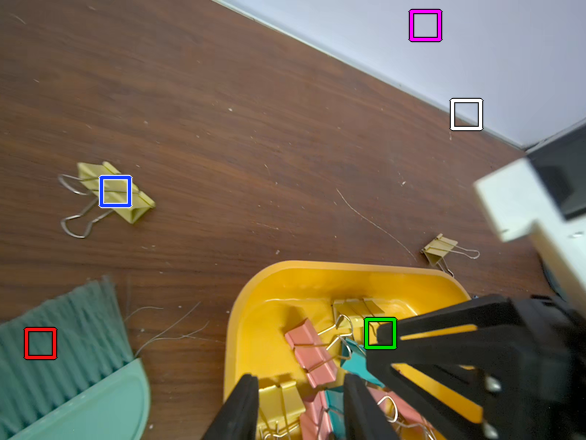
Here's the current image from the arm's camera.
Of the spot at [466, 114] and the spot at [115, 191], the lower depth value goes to the spot at [115, 191].
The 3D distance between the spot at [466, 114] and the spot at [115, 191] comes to 63.5 centimeters.
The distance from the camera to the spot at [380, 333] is 17.1 centimeters.
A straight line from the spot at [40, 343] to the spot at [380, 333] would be 23.4 centimeters long.
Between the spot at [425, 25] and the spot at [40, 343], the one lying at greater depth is the spot at [425, 25].
